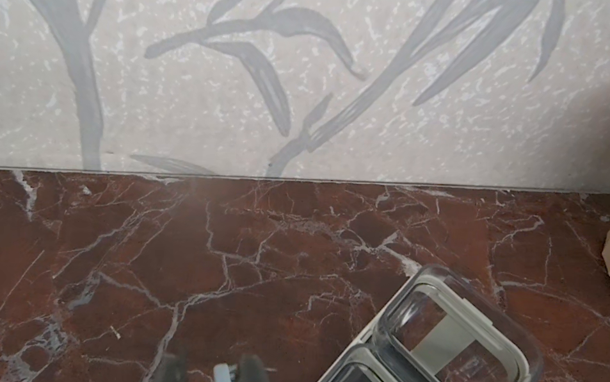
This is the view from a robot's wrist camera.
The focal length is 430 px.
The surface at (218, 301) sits 37.5 cm from the camera.
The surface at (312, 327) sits 38.7 cm from the camera.
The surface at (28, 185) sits 38.1 cm from the camera.
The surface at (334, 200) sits 48.4 cm from the camera.
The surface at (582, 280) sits 51.0 cm from the camera.
